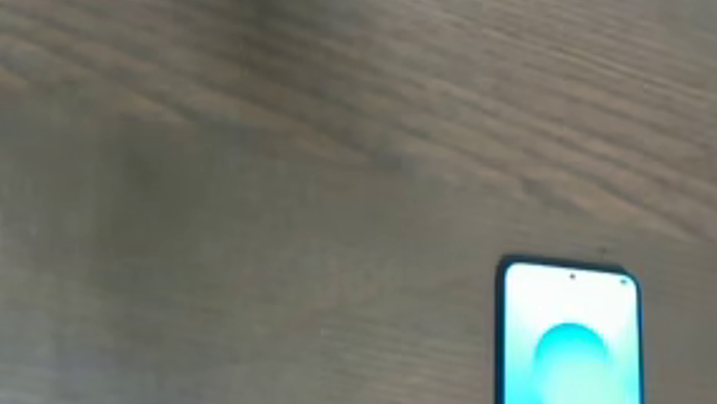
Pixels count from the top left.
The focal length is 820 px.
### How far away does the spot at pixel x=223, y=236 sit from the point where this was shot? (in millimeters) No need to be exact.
365

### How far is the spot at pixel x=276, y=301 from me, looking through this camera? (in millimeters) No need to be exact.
365

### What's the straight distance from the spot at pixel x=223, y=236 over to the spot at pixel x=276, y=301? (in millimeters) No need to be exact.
38

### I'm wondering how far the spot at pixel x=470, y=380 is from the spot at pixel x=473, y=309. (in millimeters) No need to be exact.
33

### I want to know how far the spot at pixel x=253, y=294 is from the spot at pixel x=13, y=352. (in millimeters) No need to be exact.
102

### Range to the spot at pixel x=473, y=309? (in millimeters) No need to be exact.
393

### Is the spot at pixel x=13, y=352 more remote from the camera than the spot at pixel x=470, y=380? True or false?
false

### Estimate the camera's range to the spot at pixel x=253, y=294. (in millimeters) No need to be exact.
362

